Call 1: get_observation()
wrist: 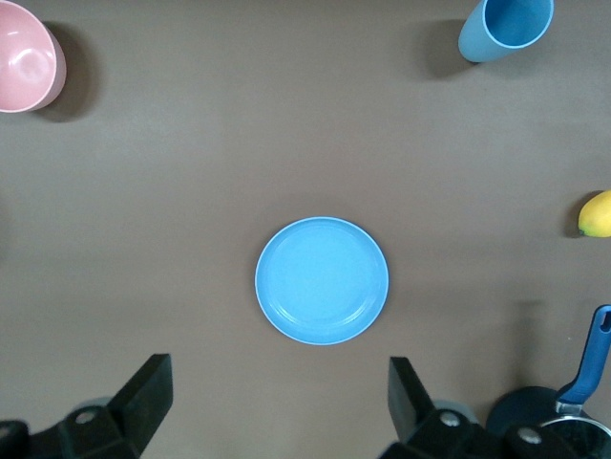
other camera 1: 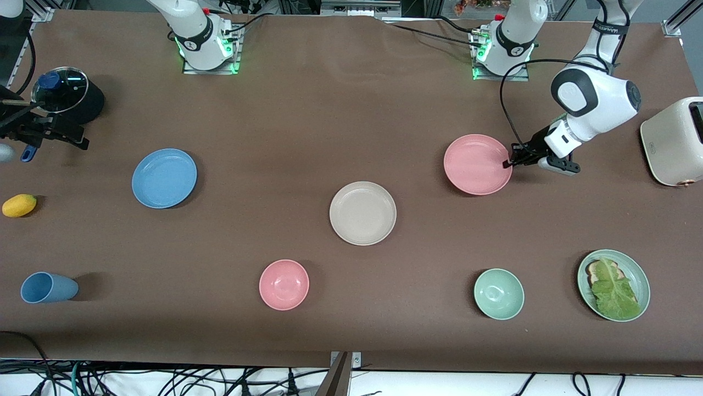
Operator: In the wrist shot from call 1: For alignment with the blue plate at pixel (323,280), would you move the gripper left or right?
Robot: right
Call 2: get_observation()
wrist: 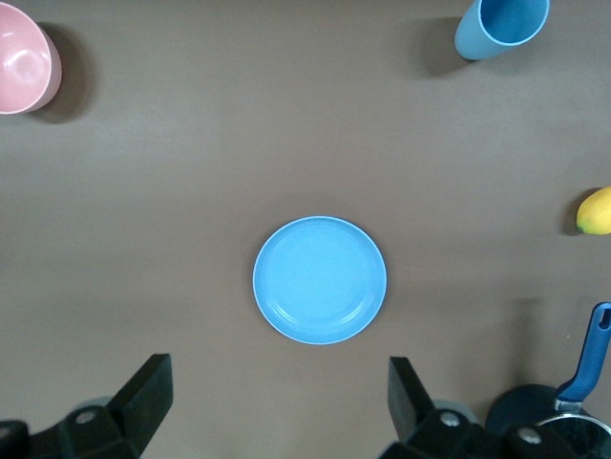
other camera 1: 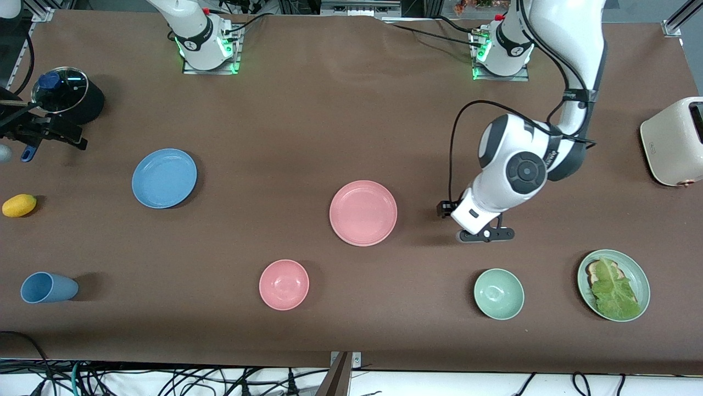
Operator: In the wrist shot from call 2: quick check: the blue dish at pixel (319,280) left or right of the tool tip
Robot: right
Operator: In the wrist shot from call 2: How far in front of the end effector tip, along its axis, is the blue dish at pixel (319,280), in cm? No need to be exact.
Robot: 40
